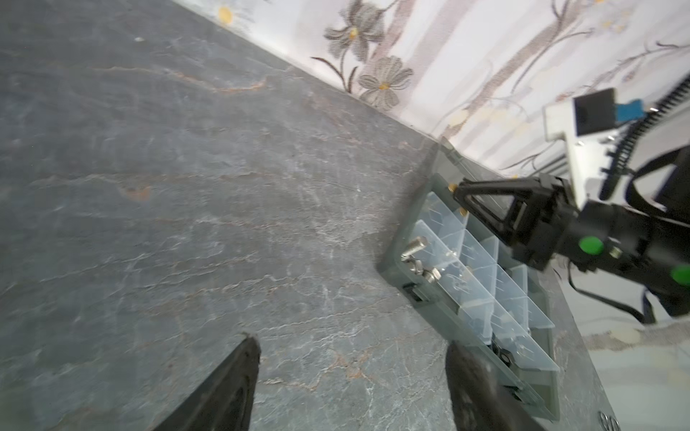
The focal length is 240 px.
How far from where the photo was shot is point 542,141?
25.18 inches

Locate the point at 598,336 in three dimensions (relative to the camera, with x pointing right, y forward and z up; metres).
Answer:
(0.597, 0.581, -0.281)

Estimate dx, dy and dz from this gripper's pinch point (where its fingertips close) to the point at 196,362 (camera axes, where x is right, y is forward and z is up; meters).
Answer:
(-0.116, 0.085, -0.055)

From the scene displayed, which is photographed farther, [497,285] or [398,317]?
[497,285]

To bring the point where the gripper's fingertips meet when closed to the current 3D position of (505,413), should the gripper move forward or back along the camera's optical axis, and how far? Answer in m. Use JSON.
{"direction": "back", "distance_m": 0.035}

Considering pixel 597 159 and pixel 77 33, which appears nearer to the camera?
pixel 597 159

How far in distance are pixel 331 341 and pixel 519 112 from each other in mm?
616

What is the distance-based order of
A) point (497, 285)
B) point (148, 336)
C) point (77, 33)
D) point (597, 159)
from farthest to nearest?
point (497, 285), point (77, 33), point (597, 159), point (148, 336)

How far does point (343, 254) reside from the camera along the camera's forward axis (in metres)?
0.290

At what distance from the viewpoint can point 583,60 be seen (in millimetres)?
471

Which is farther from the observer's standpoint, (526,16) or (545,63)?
(545,63)

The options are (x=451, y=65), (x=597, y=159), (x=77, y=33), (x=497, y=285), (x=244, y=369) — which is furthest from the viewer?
(x=451, y=65)

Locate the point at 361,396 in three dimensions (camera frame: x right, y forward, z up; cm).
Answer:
(1.0, 23.4, -16.8)

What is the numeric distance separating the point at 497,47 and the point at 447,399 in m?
0.530

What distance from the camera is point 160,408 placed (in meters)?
0.161

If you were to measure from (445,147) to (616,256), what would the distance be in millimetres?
380

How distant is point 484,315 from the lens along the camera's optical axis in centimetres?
30.7

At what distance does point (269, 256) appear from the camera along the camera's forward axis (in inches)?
9.51

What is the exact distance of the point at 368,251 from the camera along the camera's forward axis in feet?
1.025

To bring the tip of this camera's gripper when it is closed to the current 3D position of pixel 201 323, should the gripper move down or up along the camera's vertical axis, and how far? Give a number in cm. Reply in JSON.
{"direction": "down", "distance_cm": 3.3}

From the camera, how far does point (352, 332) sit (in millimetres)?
256

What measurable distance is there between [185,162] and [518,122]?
0.679m

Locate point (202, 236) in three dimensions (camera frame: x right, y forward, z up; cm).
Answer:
(-13.4, 21.6, -2.0)

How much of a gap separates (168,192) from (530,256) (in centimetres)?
33.7

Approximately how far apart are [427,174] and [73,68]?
474 millimetres

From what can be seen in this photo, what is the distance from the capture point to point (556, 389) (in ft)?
1.064

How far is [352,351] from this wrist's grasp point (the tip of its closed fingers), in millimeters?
174
